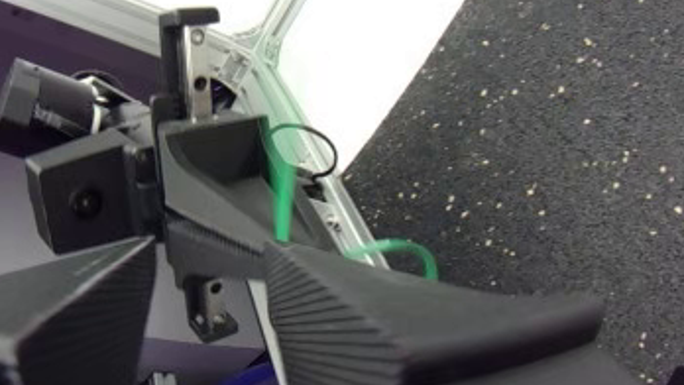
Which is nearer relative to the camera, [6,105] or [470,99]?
[6,105]

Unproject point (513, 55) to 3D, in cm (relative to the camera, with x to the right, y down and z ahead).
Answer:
(17.3, -12.2, 39.7)

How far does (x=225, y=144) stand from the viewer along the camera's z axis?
17.4cm

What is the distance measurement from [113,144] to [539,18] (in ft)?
1.26

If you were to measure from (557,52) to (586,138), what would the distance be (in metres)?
0.09

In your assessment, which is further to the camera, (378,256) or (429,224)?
(378,256)

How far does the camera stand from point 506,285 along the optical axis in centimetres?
36.0

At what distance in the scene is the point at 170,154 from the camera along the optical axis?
0.16 meters

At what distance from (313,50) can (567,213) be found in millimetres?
489

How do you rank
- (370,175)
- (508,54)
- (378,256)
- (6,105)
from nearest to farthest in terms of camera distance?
(6,105) → (508,54) → (378,256) → (370,175)

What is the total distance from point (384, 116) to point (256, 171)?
1.145 feet

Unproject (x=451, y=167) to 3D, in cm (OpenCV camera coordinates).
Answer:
(10.9, -2.1, 43.3)

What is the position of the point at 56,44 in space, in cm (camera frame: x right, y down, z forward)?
(-177.7, -92.7, 228.4)

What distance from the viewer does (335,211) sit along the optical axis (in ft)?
1.68

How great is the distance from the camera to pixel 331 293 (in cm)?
6.7

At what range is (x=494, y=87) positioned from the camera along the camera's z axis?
0.41 m

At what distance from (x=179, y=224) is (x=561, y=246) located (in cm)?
29.4

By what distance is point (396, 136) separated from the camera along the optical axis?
0.50 metres

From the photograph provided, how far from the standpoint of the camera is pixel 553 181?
348mm

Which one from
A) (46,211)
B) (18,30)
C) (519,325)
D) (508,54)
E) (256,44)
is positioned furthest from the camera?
(18,30)

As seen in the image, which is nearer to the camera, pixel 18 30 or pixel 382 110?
pixel 382 110

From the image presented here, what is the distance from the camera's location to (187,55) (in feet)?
0.55

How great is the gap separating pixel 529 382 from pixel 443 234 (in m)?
0.38
